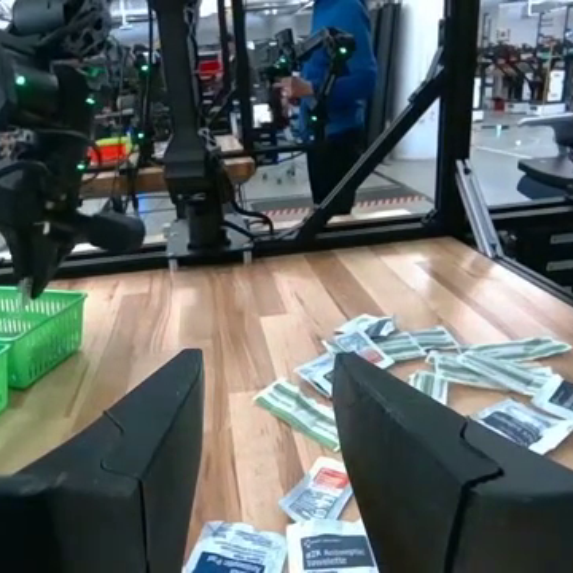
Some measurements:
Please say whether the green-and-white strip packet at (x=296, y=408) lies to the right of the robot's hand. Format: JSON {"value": true}
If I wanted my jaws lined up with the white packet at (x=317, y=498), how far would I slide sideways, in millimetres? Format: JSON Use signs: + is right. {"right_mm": 43}
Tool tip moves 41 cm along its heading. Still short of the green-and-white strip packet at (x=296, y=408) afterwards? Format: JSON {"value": false}
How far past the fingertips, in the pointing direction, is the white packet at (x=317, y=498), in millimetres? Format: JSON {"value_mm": 161}
